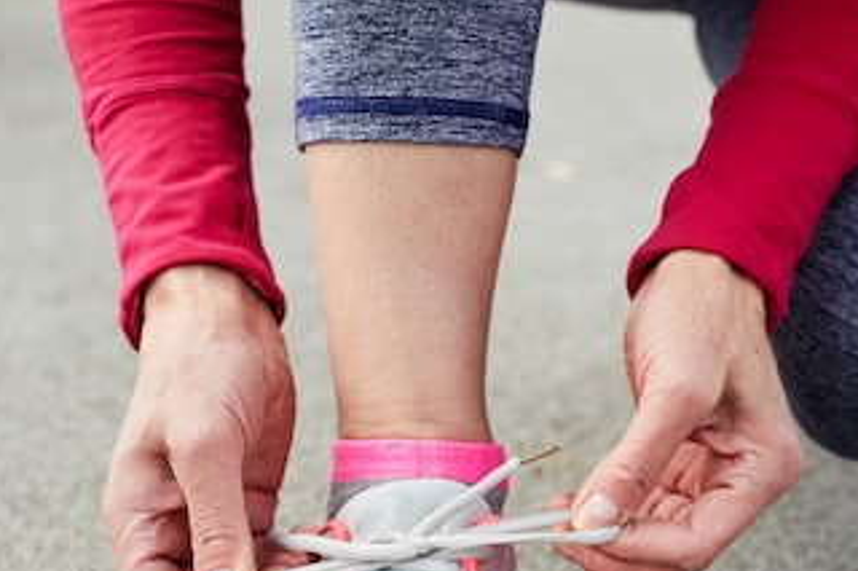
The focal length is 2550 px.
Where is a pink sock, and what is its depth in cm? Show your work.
Position in the image: (411, 465)
Opposite edges: (331, 470), (505, 459)
Size in pixels = √((505 - 331)² + (470 - 459)²) = 174 px
True size ≈ 6.4 cm
Distance from the camera = focal length × true size / size in pixels = 2550 × 6.4 / 174 = 93.8 cm
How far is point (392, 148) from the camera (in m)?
0.92
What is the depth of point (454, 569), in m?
0.94
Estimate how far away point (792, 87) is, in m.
0.97
